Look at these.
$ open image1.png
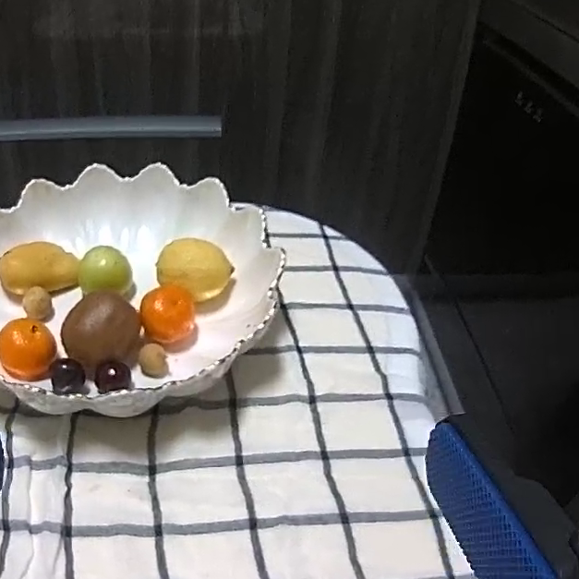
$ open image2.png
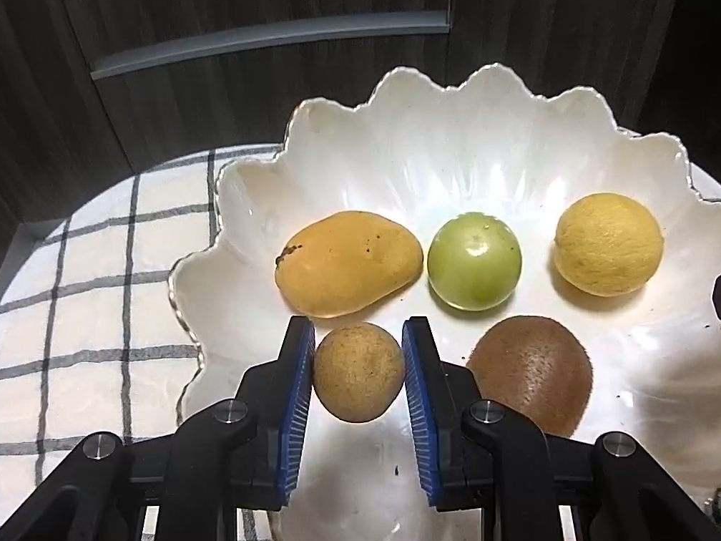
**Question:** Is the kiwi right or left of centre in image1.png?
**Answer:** Left

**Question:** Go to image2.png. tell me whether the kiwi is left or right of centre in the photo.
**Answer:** Right

